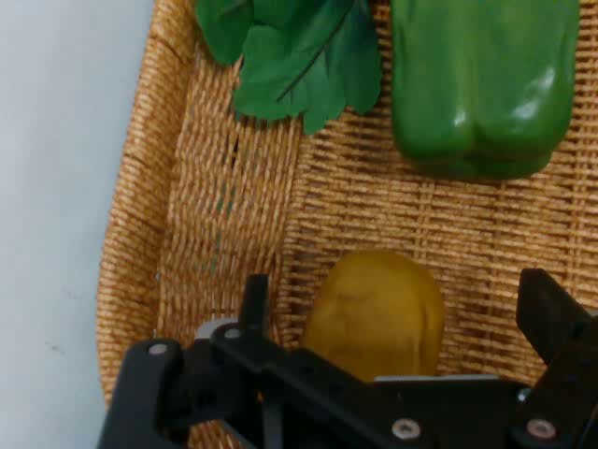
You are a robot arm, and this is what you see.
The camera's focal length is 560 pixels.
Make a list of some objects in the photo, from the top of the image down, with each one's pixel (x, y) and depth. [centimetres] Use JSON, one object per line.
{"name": "green leaf", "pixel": [225, 24], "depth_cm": 23.4}
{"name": "green leaf", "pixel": [319, 59], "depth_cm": 26.0}
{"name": "green bell pepper", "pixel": [482, 89], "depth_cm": 18.6}
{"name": "wicker basket", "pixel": [206, 199], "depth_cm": 23.4}
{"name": "yellow potato", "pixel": [376, 313], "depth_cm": 18.2}

